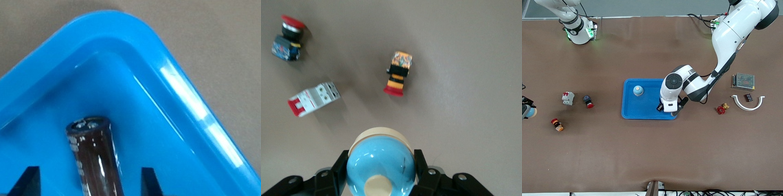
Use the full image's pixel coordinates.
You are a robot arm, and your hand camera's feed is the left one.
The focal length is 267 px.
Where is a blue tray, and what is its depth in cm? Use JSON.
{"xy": [111, 23], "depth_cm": 14.3}
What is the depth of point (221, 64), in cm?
18.0
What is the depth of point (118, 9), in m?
0.172
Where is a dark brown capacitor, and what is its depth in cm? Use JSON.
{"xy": [96, 165], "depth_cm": 16.2}
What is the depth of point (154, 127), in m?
0.187
